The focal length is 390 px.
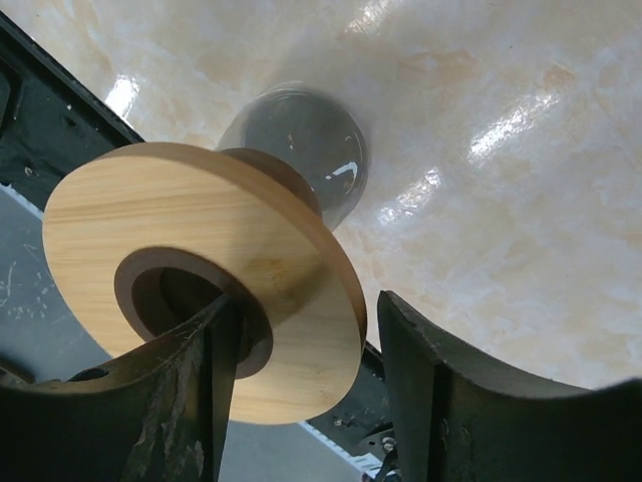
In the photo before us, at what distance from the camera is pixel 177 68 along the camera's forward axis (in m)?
0.240

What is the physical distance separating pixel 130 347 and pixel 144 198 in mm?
78

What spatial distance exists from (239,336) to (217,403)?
3.0cm

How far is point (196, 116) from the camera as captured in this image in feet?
0.837

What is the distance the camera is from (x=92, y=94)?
0.875 ft

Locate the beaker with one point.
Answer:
(321,142)

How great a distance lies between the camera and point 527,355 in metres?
0.291

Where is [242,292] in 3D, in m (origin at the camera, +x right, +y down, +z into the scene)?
(-0.025, 0.015, 0.123)

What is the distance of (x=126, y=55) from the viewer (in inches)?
9.61

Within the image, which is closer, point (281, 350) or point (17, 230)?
point (281, 350)

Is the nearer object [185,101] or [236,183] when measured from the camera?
[236,183]

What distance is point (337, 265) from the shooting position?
11.2 centimetres

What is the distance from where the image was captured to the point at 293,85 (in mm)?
227

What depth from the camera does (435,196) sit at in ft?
0.790

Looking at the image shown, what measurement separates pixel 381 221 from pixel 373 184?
27mm

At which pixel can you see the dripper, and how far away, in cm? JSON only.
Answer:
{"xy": [276, 168], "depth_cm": 16.3}

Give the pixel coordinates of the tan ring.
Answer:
(201, 221)

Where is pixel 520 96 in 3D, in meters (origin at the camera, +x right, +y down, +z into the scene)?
(0.101, -0.075, 0.198)

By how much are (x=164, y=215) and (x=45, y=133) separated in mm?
250

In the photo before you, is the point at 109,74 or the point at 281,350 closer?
the point at 281,350
